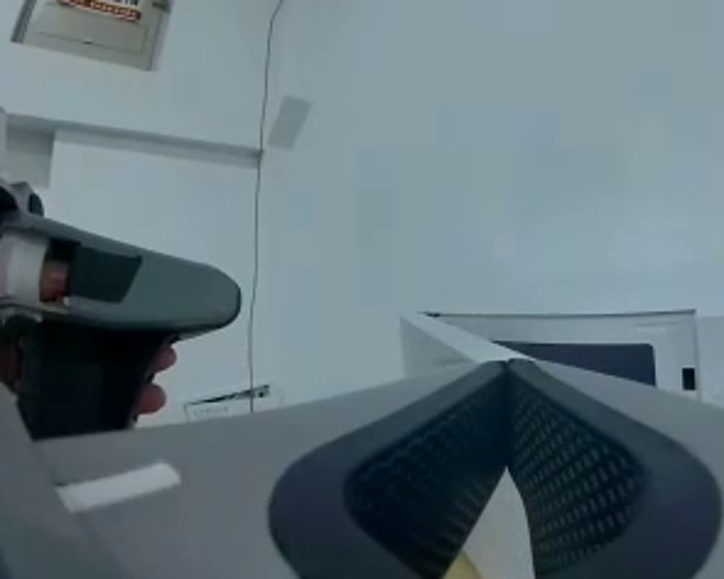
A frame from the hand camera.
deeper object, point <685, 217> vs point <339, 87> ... Point <339, 87>.
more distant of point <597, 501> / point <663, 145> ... Point <663, 145>.
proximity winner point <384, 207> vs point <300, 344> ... Point <384, 207>.
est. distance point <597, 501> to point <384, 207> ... 0.948m.
